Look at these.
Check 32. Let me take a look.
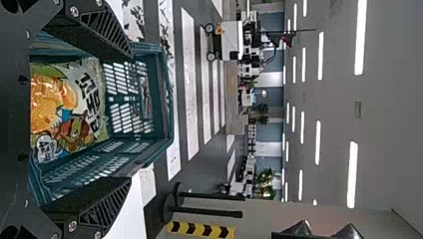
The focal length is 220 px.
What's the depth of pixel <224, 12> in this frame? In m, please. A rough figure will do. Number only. 6.1
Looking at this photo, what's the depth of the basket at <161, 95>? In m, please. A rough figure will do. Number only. 0.4
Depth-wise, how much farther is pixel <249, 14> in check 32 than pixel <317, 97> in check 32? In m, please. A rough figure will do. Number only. 2.1
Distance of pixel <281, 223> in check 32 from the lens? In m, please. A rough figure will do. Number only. 2.5
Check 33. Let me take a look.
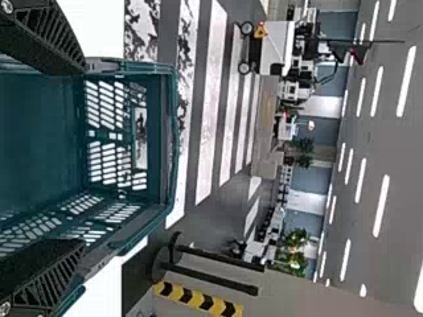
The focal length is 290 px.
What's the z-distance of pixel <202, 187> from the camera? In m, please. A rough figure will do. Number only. 3.5
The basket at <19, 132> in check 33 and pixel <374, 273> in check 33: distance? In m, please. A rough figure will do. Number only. 6.5
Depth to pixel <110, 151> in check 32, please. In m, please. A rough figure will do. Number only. 0.4
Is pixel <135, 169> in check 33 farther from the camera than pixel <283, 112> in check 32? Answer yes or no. No
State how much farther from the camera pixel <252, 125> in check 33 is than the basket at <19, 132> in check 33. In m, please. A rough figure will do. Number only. 5.7
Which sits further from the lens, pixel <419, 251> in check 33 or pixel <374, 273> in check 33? pixel <374, 273> in check 33
